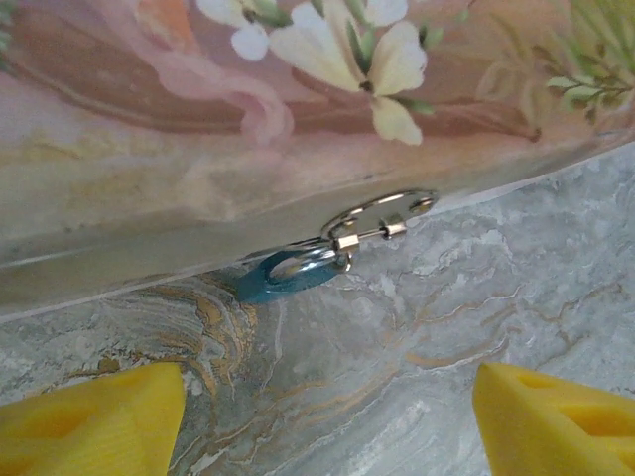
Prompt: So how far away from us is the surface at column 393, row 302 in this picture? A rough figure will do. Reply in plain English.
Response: Relative to the camera, the surface at column 393, row 302 sits at a depth of 15 cm.

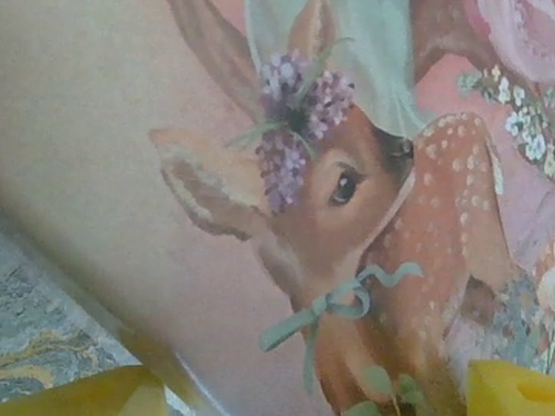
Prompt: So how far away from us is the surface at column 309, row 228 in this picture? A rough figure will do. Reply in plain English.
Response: Relative to the camera, the surface at column 309, row 228 sits at a depth of 7 cm.

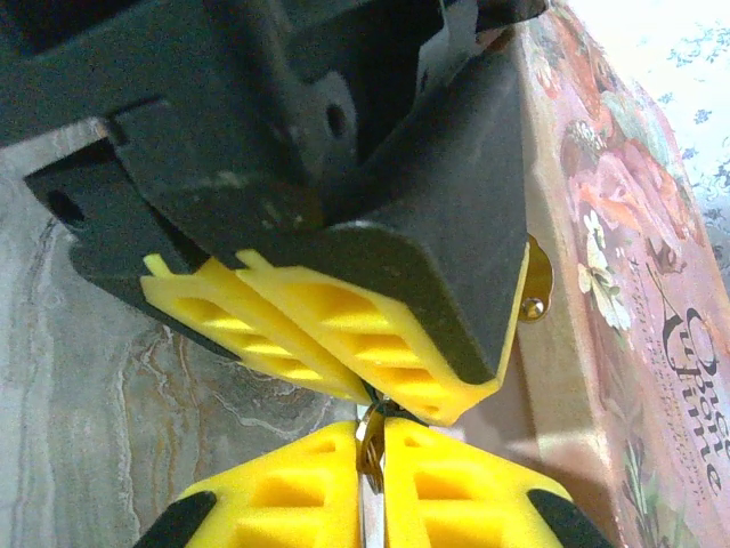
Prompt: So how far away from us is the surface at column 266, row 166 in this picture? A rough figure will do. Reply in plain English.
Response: Relative to the camera, the surface at column 266, row 166 sits at a depth of 3 cm.

